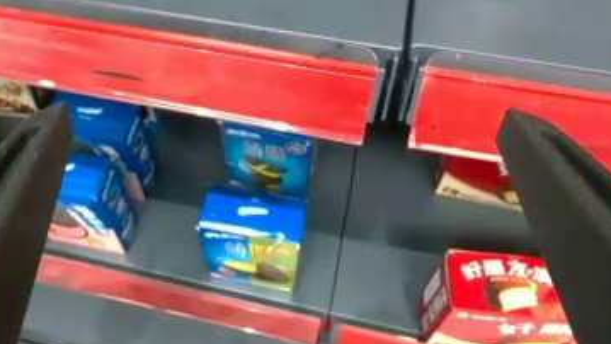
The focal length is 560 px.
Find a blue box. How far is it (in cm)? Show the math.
Pixel: (249, 227)
Edges: (197, 227), (299, 246)
Apparent size = √((299 − 197)² + (246 − 227)²) = 104 px
Actual size ≈ 8.5 cm
Distance from the camera = focal length × actual size ÷ apparent size = 560 × 8.5 ÷ 104 = 45.8 cm
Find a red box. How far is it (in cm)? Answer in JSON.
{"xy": [492, 305], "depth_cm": 46.2}
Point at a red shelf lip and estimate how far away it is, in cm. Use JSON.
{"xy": [230, 80], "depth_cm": 25.6}
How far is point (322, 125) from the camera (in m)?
0.258
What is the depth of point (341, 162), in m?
0.651
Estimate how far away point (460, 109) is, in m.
0.241
